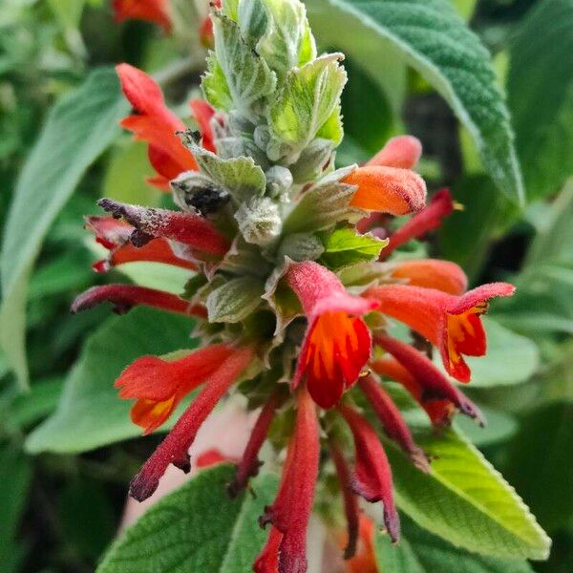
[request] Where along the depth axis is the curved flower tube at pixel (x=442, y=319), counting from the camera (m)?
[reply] Approximately 0.172 m.
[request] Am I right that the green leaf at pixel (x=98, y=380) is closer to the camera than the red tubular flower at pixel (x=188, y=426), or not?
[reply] no
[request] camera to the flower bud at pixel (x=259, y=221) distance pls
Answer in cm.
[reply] 17.0 cm or so.
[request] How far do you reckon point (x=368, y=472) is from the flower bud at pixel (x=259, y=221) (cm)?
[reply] Looks like 4.5 cm.
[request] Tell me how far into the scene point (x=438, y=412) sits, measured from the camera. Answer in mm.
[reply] Estimated at 190 mm.
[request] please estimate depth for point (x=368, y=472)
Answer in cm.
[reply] The depth is 18.2 cm.
